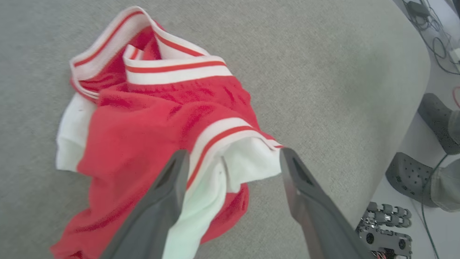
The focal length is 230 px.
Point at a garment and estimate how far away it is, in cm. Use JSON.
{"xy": [159, 103], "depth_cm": 13.4}
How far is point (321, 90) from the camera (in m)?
0.291
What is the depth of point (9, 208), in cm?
15.9
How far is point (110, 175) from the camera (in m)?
0.124
